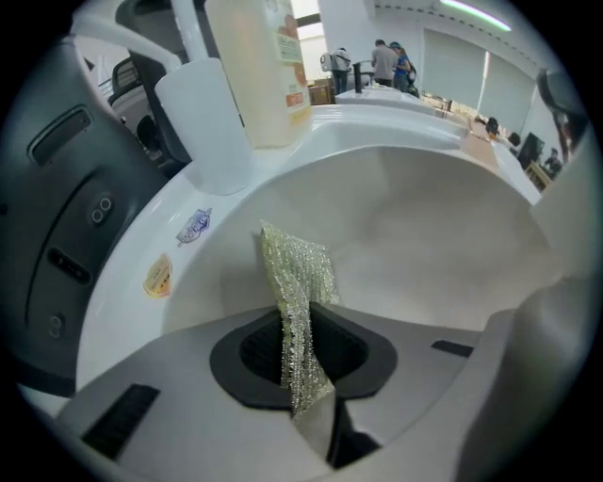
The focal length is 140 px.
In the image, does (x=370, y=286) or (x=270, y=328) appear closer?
(x=270, y=328)

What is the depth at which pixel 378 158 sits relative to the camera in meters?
0.13

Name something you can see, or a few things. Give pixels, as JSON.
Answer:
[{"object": "glittery mesh scrubber", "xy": [297, 278]}]

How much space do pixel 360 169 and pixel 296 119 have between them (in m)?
0.10

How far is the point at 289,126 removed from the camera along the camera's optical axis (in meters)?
0.14

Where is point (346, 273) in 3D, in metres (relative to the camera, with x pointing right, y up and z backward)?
(0.051, -0.039, -0.149)

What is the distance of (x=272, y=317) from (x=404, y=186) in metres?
0.18

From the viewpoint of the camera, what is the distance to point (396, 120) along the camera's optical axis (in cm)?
16.9

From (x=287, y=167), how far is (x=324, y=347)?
0.537 feet

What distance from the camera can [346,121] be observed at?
198mm

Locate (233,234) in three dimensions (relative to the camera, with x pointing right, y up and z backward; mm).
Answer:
(-54, 2, -109)

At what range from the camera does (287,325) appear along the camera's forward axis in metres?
0.08

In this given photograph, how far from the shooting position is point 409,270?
0.13 m

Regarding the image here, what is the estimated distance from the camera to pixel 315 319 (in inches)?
3.31

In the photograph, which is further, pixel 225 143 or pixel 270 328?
pixel 225 143

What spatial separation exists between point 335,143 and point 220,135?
202 millimetres

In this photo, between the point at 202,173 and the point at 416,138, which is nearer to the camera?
the point at 202,173

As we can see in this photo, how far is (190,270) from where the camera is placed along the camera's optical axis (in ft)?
0.30
